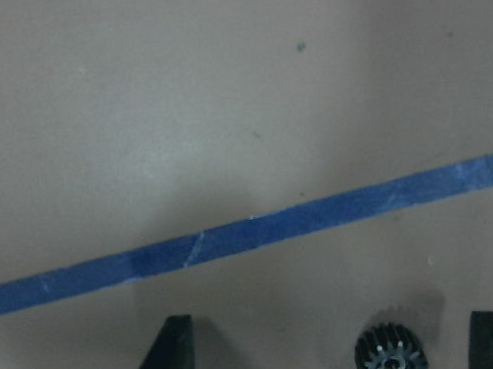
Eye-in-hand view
Input: Operator question: how far should I jog the arm left/right and up/down to center on the small black toothed gear (inches)?
Output: 0.7 in right and 0.1 in down, then it's aligned.
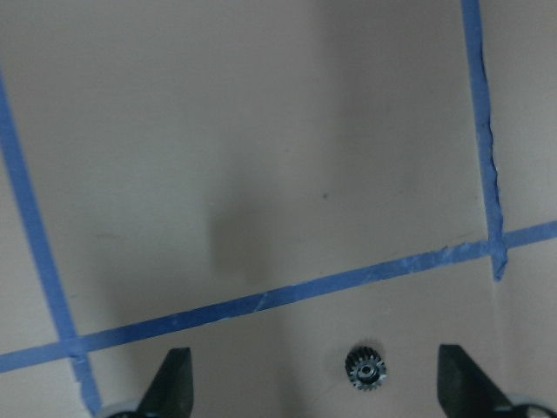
Input: Operator question: how far should I jog the arm left/right and up/down to center on the small gear (inches)?
Output: 1.2 in right and 1.0 in down, then it's aligned.
